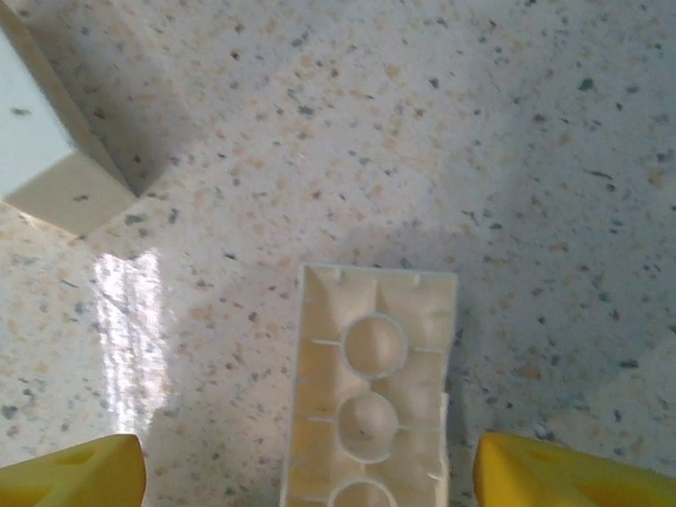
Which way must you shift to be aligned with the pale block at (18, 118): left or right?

Left, that's it.

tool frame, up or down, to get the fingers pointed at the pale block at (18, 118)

Move the gripper up.

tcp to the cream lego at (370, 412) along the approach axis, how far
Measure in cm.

2cm in the pointing direction.

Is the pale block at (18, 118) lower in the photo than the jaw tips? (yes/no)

No.

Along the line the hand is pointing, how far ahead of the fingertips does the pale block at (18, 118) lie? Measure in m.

0.03m more.

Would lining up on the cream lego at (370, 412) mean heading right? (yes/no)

yes

